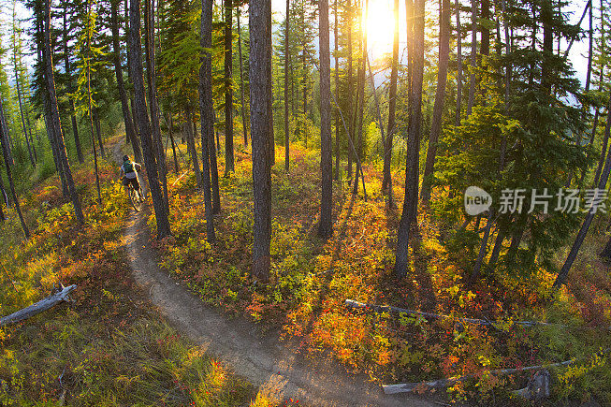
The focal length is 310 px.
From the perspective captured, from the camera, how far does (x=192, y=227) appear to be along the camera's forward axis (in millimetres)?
13918

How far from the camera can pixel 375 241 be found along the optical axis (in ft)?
43.5

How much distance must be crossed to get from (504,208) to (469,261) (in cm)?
283

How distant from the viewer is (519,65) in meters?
9.05

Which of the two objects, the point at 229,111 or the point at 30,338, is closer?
the point at 30,338

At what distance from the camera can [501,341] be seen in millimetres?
9073

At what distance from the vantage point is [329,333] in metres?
8.73

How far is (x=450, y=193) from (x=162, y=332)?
10068mm

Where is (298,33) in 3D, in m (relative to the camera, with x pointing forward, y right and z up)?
(30.25, -0.71, 16.79)

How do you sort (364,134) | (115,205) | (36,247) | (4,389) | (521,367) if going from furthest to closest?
(364,134) > (115,205) > (36,247) > (521,367) > (4,389)

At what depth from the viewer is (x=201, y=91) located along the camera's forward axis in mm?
11975

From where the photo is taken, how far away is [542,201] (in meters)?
8.85

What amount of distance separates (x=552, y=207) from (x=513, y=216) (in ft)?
3.80

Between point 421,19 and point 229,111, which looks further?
point 229,111

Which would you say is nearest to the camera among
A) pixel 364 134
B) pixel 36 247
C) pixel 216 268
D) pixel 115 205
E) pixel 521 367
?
pixel 521 367

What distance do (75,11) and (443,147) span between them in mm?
27204

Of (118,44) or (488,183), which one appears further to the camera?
(118,44)

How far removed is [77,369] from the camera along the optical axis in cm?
725

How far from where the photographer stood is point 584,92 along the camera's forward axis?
29.1ft

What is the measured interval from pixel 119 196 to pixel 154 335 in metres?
12.8

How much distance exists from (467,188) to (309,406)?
26.0 feet

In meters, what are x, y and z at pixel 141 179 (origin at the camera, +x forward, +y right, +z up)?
(23.13, -12.52, 1.85)

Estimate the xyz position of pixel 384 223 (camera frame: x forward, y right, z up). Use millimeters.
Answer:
(15011, 3763, -950)
